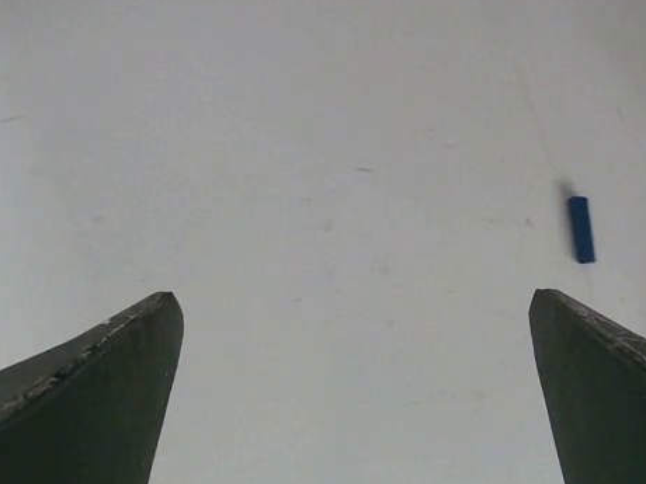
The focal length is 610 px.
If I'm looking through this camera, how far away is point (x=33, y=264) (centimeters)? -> Approximately 28.4 centimeters.
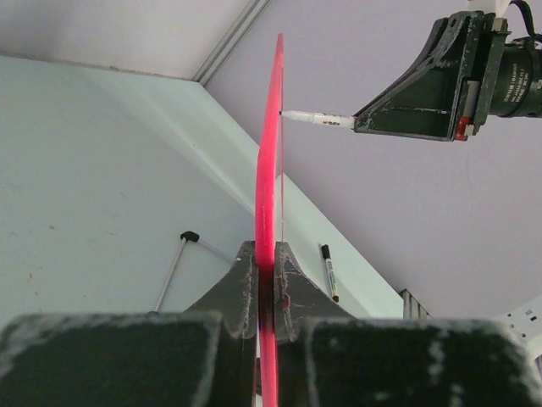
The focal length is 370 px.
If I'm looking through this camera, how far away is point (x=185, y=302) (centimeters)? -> Approximately 38.6 centimeters.
